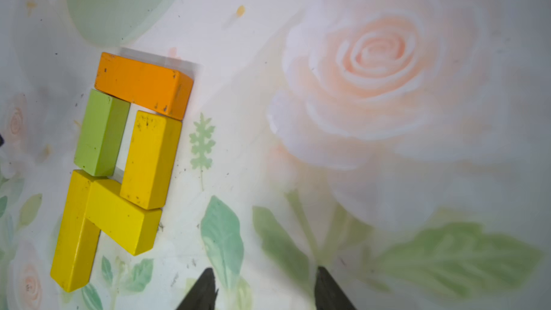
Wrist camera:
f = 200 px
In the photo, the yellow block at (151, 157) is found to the left of the gripper.
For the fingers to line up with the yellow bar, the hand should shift 10.4 centimetres to the left.
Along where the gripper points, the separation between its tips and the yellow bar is 4.9 centimetres.
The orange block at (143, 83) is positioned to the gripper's left.
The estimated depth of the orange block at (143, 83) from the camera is 14.2 centimetres.
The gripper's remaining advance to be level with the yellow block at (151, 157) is 5.8 centimetres.
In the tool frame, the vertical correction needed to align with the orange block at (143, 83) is 6.8 centimetres up.
